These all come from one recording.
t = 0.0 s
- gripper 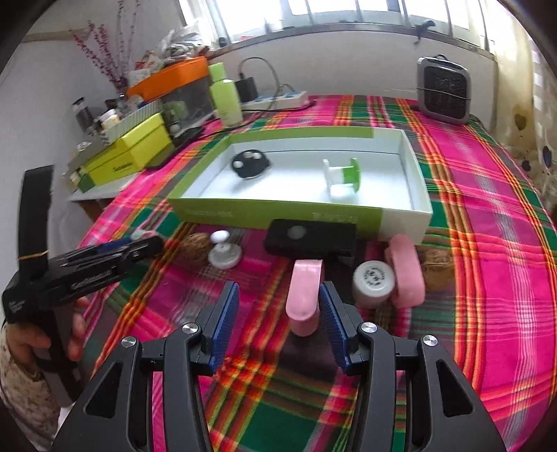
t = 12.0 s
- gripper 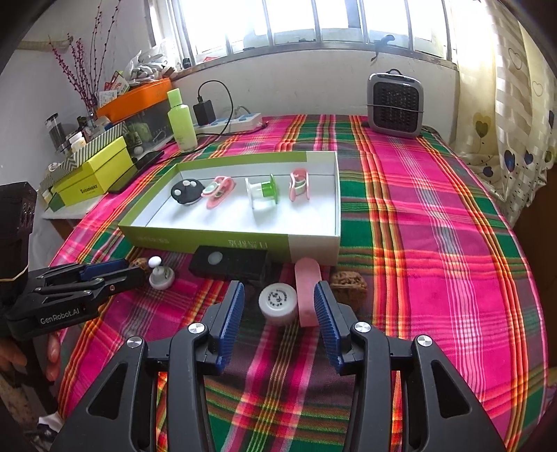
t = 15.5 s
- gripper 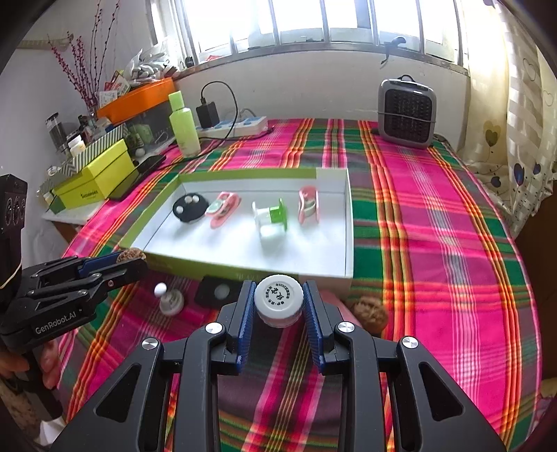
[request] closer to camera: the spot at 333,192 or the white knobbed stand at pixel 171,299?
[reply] the white knobbed stand at pixel 171,299
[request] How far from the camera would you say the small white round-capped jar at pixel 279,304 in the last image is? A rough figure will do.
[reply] 11 cm
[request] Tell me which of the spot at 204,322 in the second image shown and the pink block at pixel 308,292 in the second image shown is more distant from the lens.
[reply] the pink block at pixel 308,292 in the second image shown
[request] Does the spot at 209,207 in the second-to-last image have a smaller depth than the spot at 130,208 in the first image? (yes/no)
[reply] yes
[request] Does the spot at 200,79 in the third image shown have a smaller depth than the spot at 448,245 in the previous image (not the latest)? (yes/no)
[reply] no
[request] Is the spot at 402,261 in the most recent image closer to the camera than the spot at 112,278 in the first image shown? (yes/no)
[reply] no
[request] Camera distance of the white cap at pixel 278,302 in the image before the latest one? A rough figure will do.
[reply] 14 cm
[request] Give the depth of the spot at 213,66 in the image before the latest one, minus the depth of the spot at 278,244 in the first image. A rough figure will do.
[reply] 37 cm
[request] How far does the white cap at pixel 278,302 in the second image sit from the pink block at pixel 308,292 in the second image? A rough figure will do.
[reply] 2 cm
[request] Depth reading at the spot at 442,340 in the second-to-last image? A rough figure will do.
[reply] 10 cm
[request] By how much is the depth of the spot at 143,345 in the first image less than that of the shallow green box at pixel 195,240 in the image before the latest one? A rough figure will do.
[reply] 11 cm
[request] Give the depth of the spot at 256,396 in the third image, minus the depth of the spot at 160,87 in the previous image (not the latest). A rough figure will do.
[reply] -37 cm
